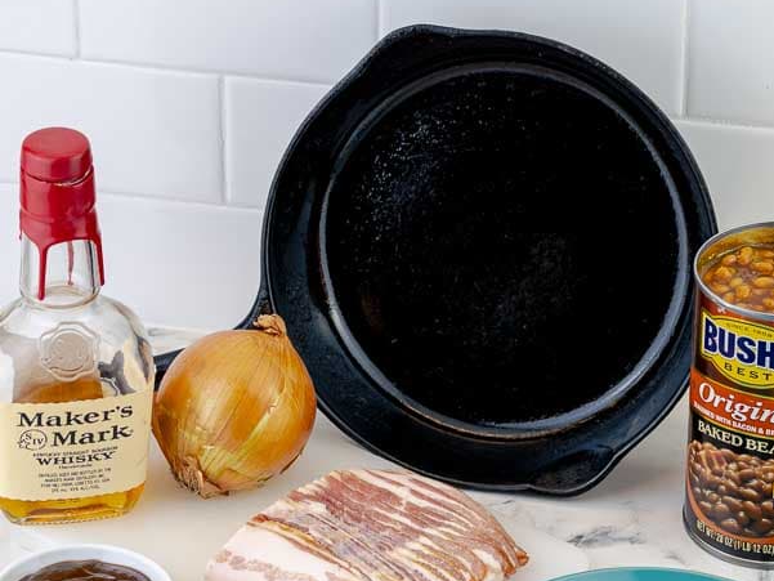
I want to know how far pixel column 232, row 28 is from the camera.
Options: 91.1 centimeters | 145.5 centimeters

145.5 centimeters

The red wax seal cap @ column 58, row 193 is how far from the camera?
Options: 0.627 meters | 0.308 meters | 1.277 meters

1.277 meters

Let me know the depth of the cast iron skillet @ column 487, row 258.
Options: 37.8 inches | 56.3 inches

56.3 inches

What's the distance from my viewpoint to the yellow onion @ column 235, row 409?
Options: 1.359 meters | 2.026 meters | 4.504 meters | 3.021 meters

1.359 meters

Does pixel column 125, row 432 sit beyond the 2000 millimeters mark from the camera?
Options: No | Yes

No

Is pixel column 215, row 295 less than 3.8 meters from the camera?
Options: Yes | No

Yes

